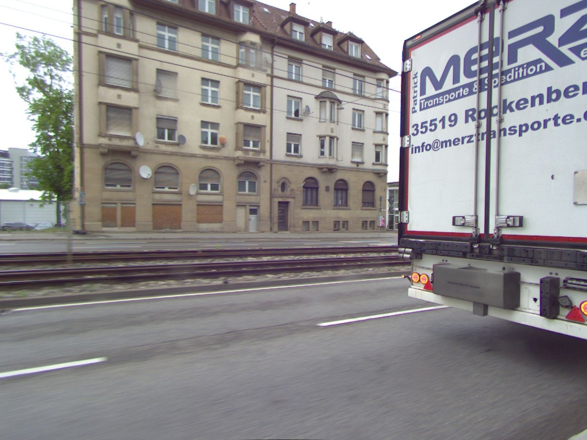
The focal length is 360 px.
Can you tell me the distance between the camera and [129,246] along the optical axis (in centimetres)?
1528

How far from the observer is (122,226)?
82.3 ft

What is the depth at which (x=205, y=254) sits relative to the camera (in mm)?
12566

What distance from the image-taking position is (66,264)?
30.5ft

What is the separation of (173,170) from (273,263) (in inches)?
741

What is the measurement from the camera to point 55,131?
38172 millimetres

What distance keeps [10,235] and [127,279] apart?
16658 millimetres

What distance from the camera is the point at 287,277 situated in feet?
28.6

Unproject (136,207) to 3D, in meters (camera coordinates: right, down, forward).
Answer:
(-11.25, -0.86, 25.69)

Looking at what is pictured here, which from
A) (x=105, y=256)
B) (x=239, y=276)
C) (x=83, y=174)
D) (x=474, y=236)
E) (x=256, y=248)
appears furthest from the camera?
(x=83, y=174)

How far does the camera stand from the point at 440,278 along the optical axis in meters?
3.87

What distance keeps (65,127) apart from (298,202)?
82.8ft

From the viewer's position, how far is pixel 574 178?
9.31 ft

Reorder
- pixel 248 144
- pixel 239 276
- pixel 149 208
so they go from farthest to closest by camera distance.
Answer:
1. pixel 248 144
2. pixel 149 208
3. pixel 239 276

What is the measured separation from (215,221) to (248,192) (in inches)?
147

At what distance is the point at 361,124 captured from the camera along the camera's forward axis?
473 centimetres

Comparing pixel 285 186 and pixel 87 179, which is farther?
pixel 285 186

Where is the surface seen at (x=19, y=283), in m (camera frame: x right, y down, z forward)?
(-5.41, 1.21, 7.01)

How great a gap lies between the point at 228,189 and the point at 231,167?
1754 millimetres

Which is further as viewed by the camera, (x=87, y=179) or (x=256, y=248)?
(x=87, y=179)

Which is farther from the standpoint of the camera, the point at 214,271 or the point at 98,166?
the point at 98,166

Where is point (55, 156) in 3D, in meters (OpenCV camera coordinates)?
(-24.45, -6.30, 36.64)

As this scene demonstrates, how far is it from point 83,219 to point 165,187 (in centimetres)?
583
